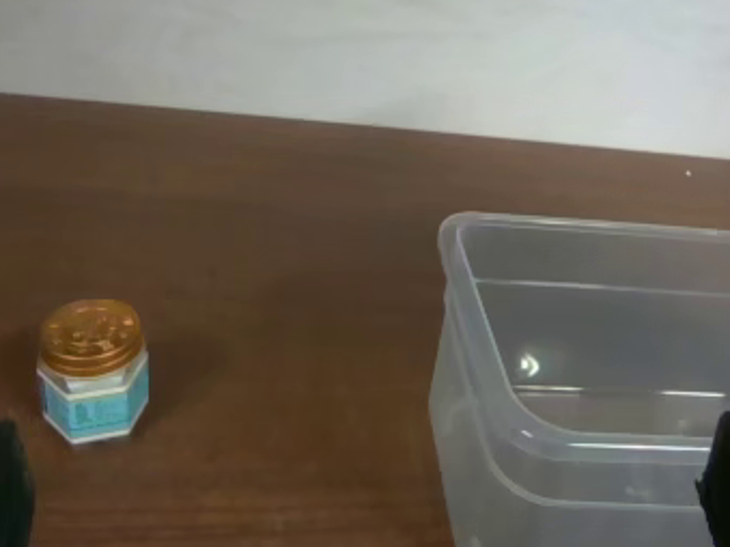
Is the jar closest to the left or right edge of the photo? left
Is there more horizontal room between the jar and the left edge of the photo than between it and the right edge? no
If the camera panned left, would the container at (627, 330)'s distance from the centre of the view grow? yes
